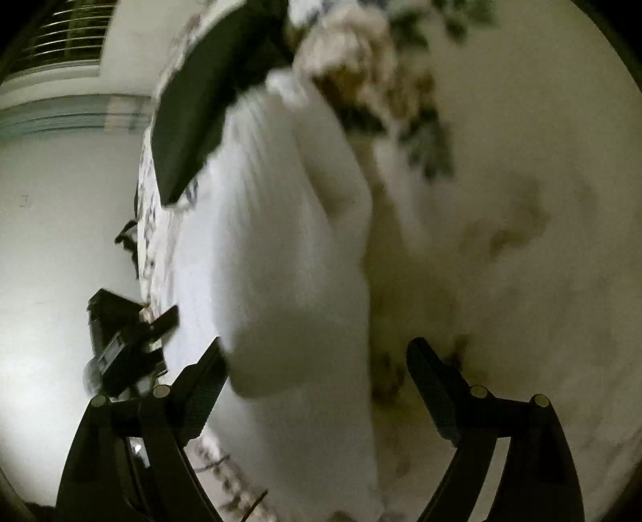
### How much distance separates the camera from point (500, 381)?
Looks like 0.070 meters.

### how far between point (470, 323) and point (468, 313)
About 0.004 meters apart.

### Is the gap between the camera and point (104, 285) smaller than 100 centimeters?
no

